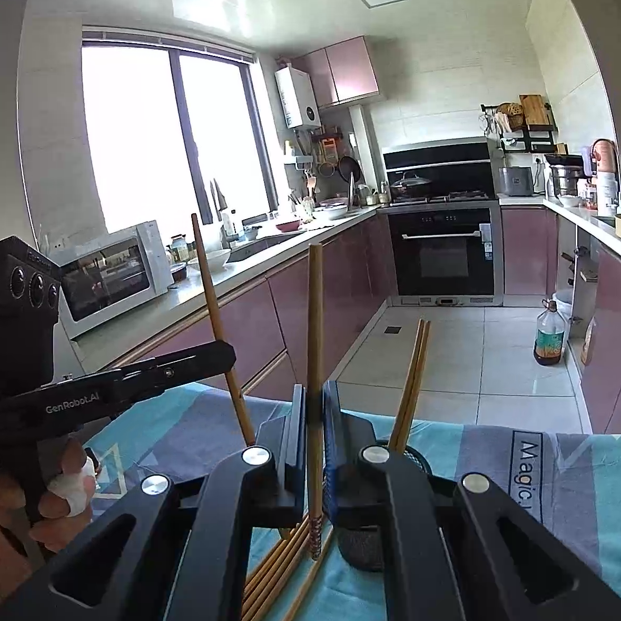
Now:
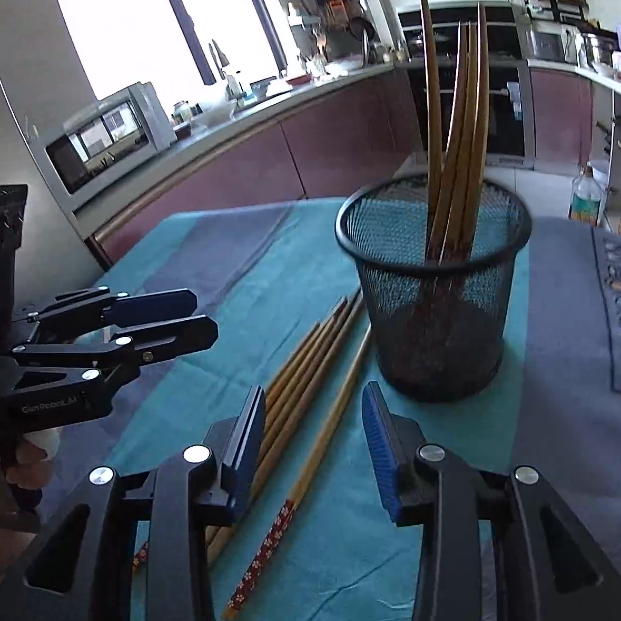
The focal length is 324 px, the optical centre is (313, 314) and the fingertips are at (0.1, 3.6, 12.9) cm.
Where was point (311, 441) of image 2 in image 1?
[287, 604]
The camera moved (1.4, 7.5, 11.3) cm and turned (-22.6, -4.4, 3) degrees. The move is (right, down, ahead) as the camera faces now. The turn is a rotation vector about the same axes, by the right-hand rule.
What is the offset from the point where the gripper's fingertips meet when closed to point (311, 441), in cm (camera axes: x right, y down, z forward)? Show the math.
In image 1: (287, 604)
Lens distortion: too large to triangulate
Depth ~ 17.8 cm
Right of the camera ~ -0.2 cm
Down from the camera ~ 7.3 cm
Offset = (right, down, depth) - fingertips = (-0.2, 7.3, 17.8) - (0.1, 3.6, 12.9) = (-0.3, 3.7, 4.9) cm
Between the fingers? no
